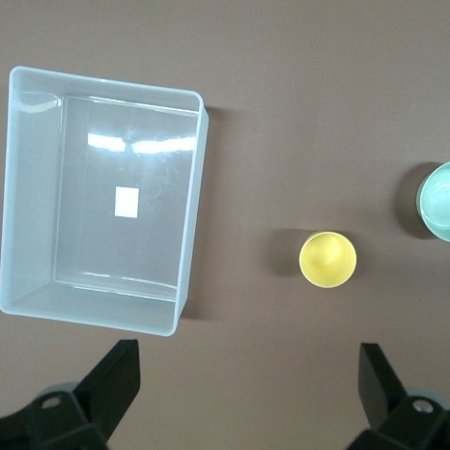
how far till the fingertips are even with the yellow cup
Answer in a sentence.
The along-axis distance from the fingertips to the yellow cup works out to 42.0 cm.
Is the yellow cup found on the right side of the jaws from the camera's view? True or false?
true
